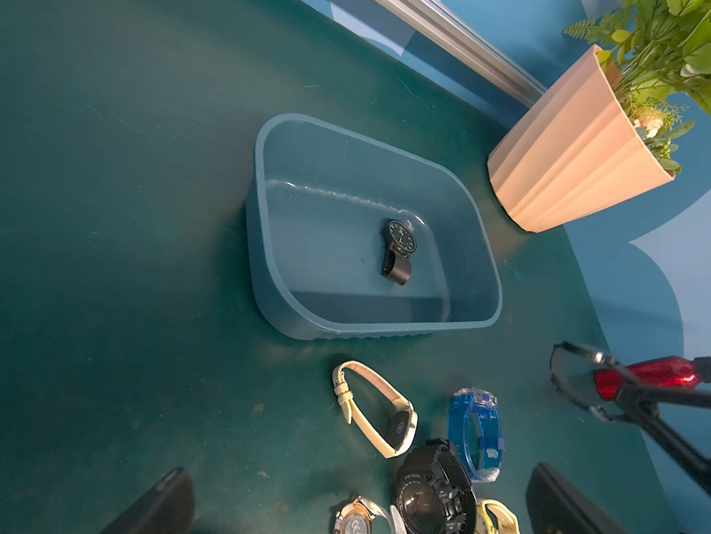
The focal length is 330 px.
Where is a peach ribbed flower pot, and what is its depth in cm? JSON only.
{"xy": [571, 162], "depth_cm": 44.1}
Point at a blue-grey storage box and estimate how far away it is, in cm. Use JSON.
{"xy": [332, 183], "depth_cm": 32.1}
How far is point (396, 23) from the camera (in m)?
0.46
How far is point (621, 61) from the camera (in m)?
0.45
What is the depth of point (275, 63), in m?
0.35
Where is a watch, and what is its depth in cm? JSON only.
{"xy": [391, 445], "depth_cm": 25.9}
